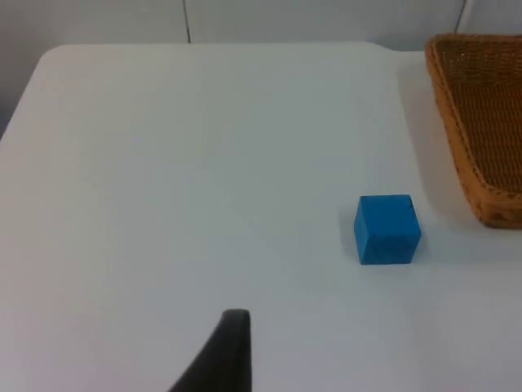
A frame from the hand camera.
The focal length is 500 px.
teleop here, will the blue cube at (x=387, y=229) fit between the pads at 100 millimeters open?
yes
